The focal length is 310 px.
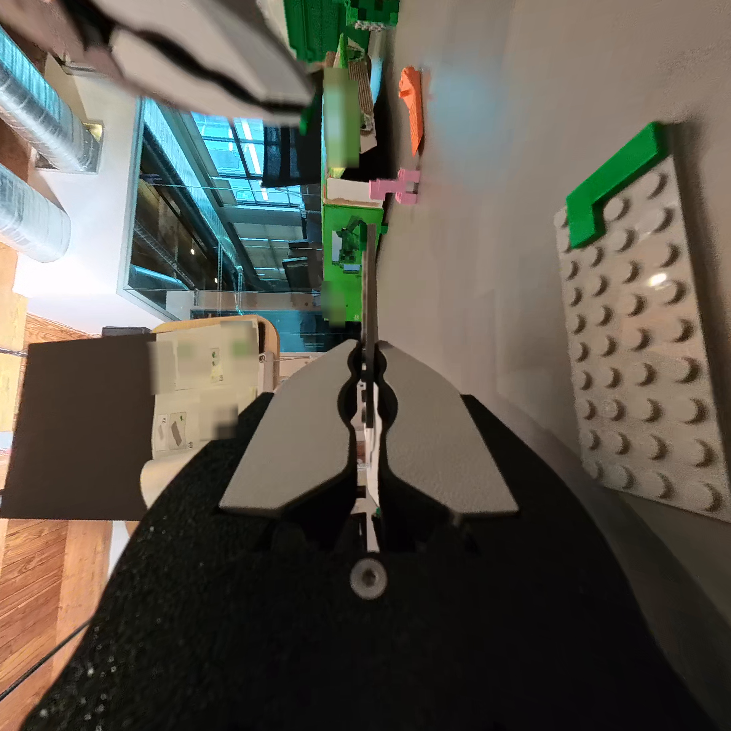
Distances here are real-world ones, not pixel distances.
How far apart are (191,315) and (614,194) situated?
13.886 ft

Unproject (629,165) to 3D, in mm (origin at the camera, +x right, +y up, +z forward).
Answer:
(60, 46, 70)

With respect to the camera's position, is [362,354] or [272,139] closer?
[362,354]

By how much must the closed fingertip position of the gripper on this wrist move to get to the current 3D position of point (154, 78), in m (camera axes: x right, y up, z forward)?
(-0.101, 0.129, 0.004)

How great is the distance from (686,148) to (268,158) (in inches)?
59.17

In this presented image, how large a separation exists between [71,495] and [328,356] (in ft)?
1.979

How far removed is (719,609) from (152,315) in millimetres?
3675

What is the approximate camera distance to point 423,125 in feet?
0.769

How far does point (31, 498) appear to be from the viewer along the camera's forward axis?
0.484m

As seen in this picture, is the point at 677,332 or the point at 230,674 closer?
the point at 230,674

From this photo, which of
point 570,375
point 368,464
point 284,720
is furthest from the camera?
point 368,464

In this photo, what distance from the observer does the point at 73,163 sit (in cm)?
249.3

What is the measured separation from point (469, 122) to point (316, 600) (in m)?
0.208

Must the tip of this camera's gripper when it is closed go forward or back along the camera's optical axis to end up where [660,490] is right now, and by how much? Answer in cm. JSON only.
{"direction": "back", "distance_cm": 7.8}

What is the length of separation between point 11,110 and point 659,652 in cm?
358.6

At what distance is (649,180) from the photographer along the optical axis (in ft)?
0.220

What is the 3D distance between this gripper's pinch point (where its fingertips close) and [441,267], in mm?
94

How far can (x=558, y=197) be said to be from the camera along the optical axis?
0.099 meters

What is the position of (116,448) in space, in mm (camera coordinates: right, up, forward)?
(-383, -128, 473)

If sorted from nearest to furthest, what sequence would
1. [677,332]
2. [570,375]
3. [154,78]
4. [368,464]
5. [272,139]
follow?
[677,332] < [570,375] < [154,78] < [368,464] < [272,139]

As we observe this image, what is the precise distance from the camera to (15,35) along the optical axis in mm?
2462

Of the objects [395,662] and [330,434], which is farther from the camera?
[330,434]

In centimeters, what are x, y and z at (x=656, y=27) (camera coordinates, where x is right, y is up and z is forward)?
(6.6, 7.7, 6.9)

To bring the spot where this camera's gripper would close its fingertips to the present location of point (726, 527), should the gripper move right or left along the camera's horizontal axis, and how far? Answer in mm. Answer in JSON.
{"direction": "right", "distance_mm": 68}

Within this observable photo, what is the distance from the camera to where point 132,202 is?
2658mm

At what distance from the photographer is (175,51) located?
0.445ft

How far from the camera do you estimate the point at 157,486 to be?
415 mm
